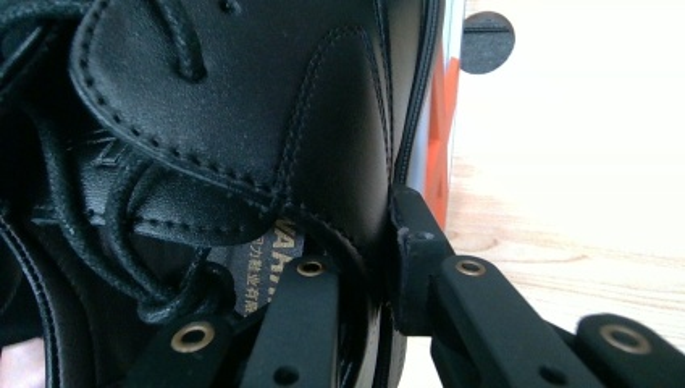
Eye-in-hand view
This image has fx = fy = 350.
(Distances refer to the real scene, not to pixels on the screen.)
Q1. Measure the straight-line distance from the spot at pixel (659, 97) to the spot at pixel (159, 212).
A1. The vector from the spot at pixel (659, 97) to the spot at pixel (159, 212) has a length of 327 mm.

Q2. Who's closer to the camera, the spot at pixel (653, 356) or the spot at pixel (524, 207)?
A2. Between the spot at pixel (653, 356) and the spot at pixel (524, 207), the lens is nearest to the spot at pixel (653, 356).

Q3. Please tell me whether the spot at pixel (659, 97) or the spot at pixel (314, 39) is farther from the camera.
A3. Between the spot at pixel (659, 97) and the spot at pixel (314, 39), the one lying at greater depth is the spot at pixel (659, 97).

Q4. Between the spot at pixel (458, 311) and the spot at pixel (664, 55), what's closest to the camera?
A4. Of the two, the spot at pixel (458, 311) and the spot at pixel (664, 55), the one nearest the camera is the spot at pixel (458, 311).

